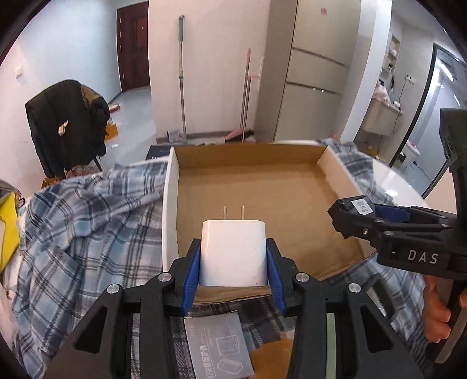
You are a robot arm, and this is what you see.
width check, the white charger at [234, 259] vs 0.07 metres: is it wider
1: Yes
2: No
2
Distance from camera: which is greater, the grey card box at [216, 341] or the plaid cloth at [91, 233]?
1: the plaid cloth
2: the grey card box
1
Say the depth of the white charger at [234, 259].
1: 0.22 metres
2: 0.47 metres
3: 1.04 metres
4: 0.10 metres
4
